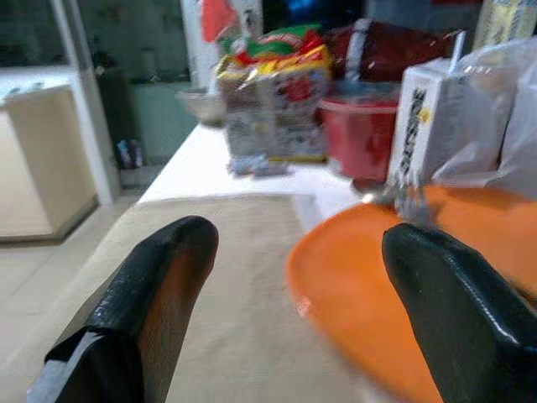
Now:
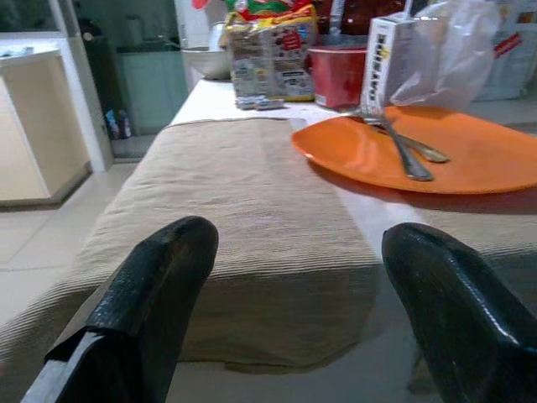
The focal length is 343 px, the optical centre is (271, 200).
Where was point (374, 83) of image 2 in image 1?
[409, 152]
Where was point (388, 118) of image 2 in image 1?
[430, 205]
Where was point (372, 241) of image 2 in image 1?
out of view
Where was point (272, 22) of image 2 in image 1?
[274, 67]
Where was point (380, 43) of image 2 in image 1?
[417, 100]
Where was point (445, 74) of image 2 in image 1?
[514, 149]
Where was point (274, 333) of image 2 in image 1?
out of view
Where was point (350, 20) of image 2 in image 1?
[371, 64]
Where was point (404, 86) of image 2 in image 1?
[453, 161]
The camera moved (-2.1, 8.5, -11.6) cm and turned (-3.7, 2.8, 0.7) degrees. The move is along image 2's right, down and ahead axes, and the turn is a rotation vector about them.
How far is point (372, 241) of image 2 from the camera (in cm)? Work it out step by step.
In image 1: out of view, so can't triangulate
Depth: about 21.2 cm
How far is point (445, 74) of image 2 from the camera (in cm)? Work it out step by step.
In image 1: (514, 149)
Lens distortion: small
Without the rotation = (514, 149) rotated by (3.7, -2.8, -0.7) degrees = (492, 125)
Parallax in y = 125 - 74 = 51 px
Pixels from centre = 125 - 200 = -75 px
Depth = (focal length * move down - pixels from centre * move ahead) / parallax = (343 * 8.5 - (-75) * (-11.6)) / 51 = (2915.5 - 870) / 51 = 2045.5 / 51 = 40.1 cm
